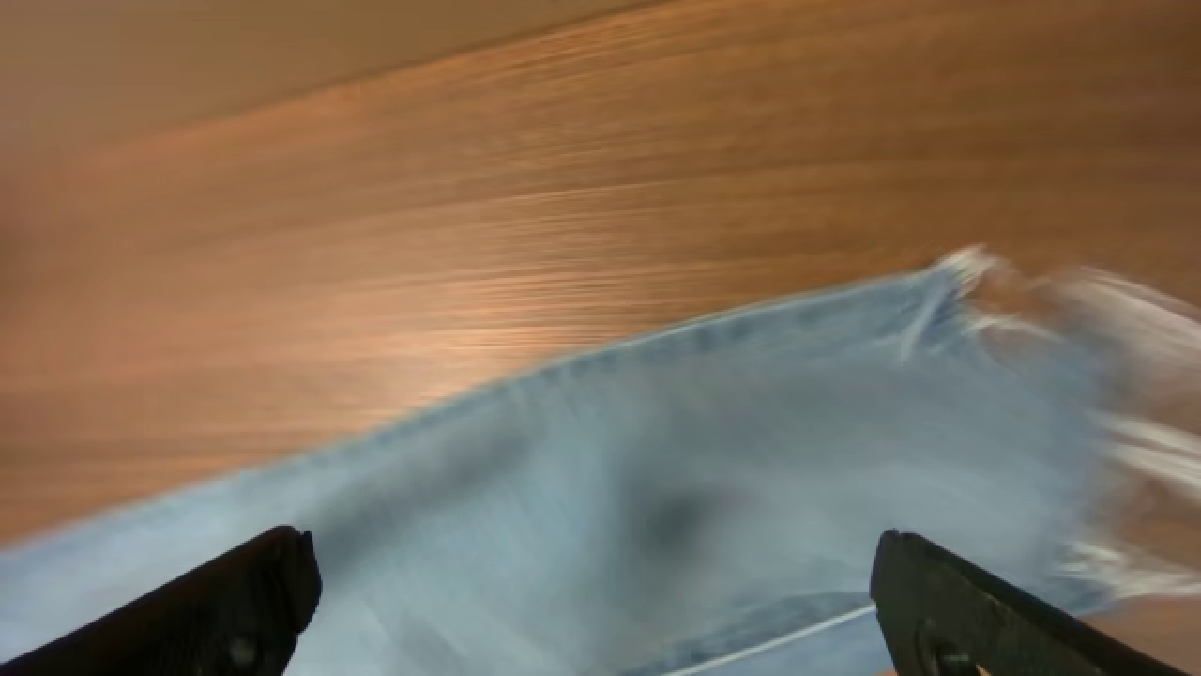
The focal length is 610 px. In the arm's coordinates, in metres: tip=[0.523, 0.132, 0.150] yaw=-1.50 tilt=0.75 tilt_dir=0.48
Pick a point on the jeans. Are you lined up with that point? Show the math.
Jeans: at (614, 519)
Spot straight below the gripper: (736, 520)
Error right in the picture ≈ -0.051 m
Error up in the picture ≈ 0.000 m
Picture right, in the arm's axes = (cos(yaw), sin(yaw)) = (cos(-1.50), sin(-1.50)) = (0.071, -0.997)
Picture up, in the arm's axes = (-sin(yaw), cos(yaw)) = (0.997, 0.071)
Move = error right × picture right + error up × picture up = -0.051 × (0.071, -0.997) + 0.000 × (0.997, 0.071) = (-0.004, 0.051) m
Goal = tip + move = (0.523, 0.132) + (-0.004, 0.051) = (0.519, 0.183) m
Distance to move = √((-0.004)² + 0.051²) = 0.051 m
Lined up (within 0.02 m)? 0.051 ≥ 0.02, so no
